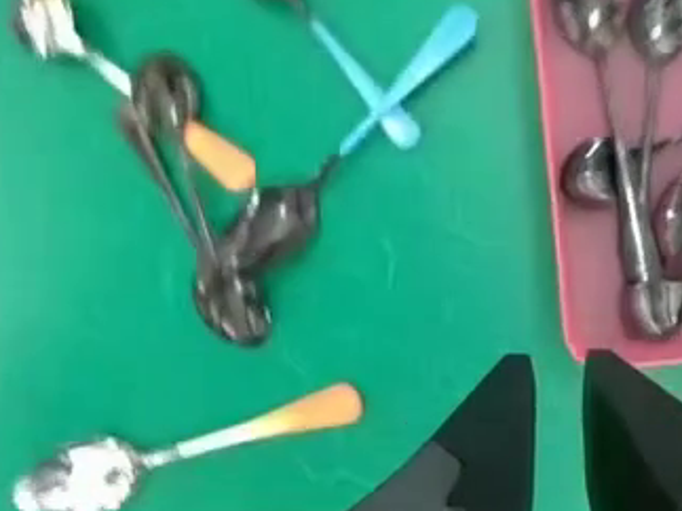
Seen from the camera, pixel (573, 467) lies at a depth of 38 centimetres.
The 3D distance between pixel (442, 440) and pixel (433, 300) comes to 34 centimetres.
From where the picture was taken, pixel (442, 440) is about 7 centimetres away.
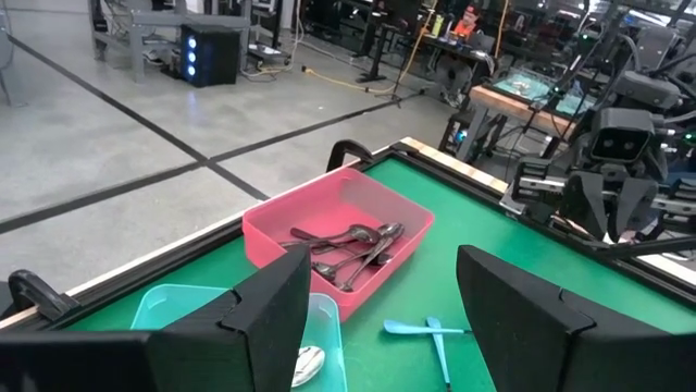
Seen from the camera, pixel (558, 333) lies at a depth of 6 centimetres.
The 3D distance between pixel (66, 105) and pixel (440, 292) comes to 271 centimetres.
From where the picture was taken, pixel (109, 74) is about 276 centimetres away.
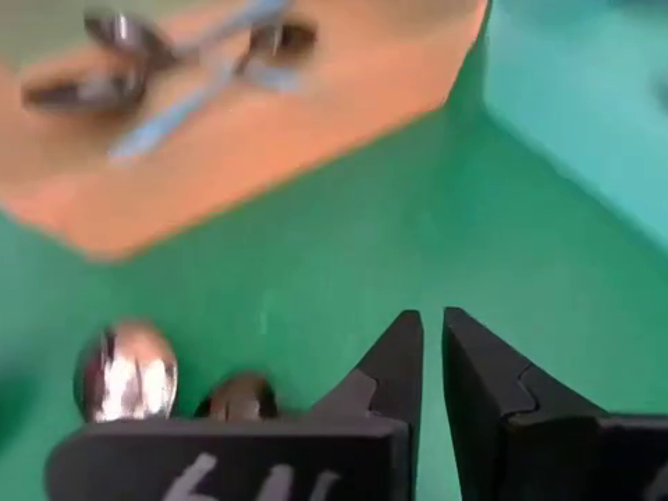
Seen from the camera, pixel (244, 295) lies at a depth of 23 centimetres.
The 3D distance between pixel (581, 22) and pixel (525, 152) comes to 13 centimetres.
From where the picture was taken, pixel (525, 152) is about 27 centimetres away.
